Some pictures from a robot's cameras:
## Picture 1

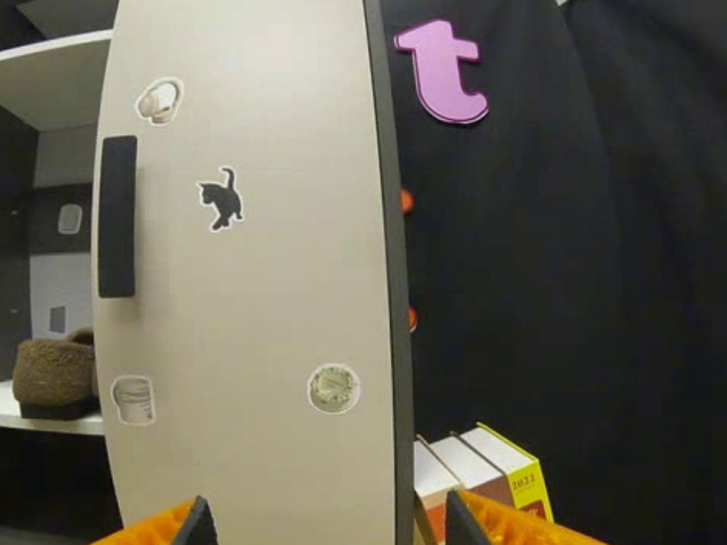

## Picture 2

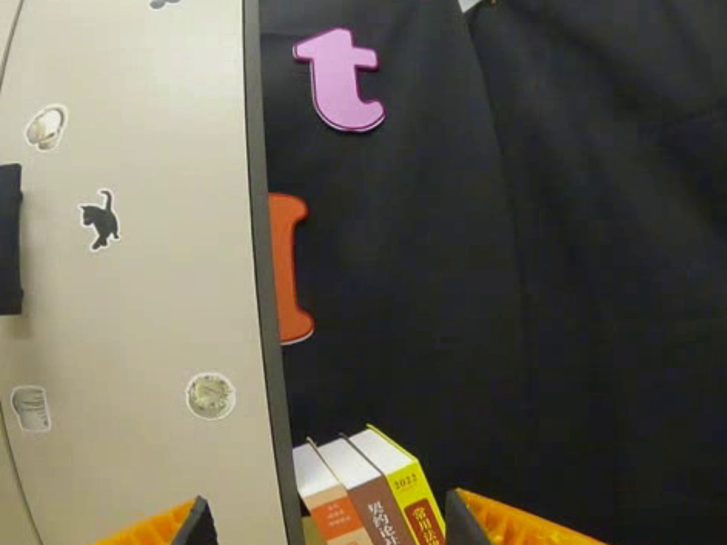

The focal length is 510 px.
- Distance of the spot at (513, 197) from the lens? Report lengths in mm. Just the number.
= 1037
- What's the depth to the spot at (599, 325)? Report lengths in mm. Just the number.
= 835
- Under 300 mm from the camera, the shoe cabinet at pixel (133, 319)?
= no
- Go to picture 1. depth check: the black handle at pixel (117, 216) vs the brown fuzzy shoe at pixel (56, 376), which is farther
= brown fuzzy shoe
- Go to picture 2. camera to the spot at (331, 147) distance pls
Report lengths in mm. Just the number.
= 974
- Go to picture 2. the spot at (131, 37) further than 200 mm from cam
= yes
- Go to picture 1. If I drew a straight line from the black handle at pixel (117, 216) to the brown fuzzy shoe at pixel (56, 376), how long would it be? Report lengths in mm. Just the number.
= 208
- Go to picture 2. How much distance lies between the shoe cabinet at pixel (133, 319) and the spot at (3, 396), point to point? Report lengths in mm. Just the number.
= 160
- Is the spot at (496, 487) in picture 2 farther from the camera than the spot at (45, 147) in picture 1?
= yes
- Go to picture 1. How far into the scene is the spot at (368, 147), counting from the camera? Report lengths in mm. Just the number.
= 427
